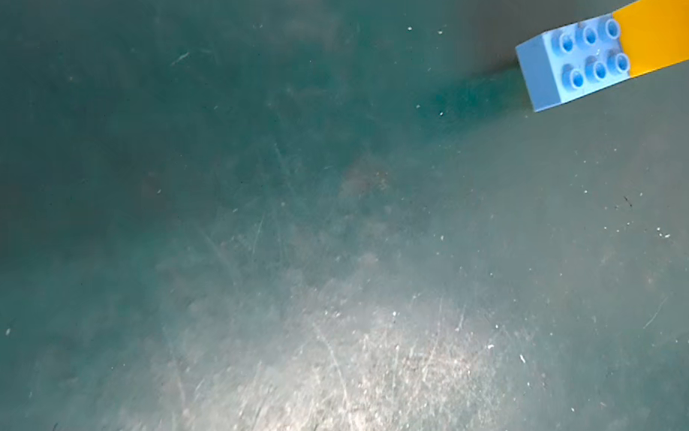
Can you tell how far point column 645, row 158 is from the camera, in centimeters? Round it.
31 cm
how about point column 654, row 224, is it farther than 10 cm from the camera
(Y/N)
Y
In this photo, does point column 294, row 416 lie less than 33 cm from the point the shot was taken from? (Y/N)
Y
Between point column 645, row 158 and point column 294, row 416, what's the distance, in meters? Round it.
0.26 m
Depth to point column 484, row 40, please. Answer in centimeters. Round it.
27 cm
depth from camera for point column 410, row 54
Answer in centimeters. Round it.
25 cm
